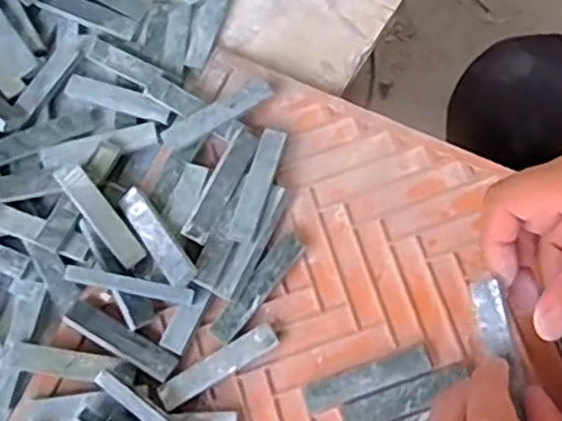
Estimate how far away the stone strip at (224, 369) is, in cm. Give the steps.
Edges: (160, 400), (276, 334)
True span: about 6.6 cm
Span in the image = sqrt((276 - 160)^2 + (400 - 334)^2) = 133 px
Focal length: about 730 px
Depth = focal length * true span / span in the image = 730 * 6.6 / 133 = 36.2 cm
